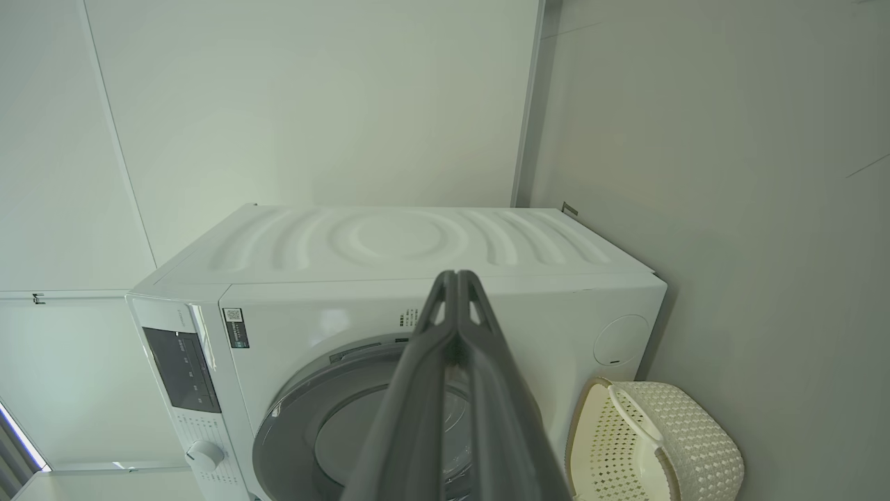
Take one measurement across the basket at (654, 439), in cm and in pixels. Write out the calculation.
Physical size ≈ 22.8 cm
Edges: (568, 439), (731, 439)
Size in the image = 731 − 568 = 163 px
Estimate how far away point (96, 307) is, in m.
0.984
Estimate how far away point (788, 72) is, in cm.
37.2
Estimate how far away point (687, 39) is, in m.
0.510
